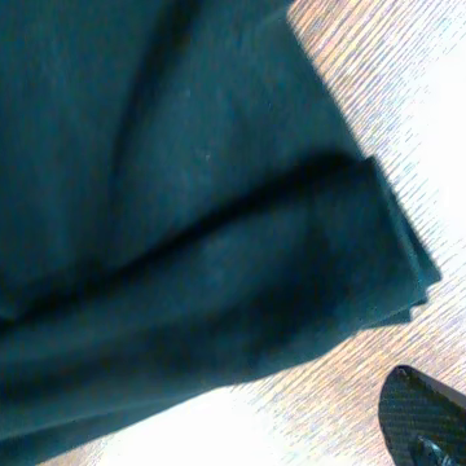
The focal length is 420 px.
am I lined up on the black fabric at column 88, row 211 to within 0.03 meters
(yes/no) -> No.
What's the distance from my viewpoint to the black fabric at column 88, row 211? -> About 0.183 meters.
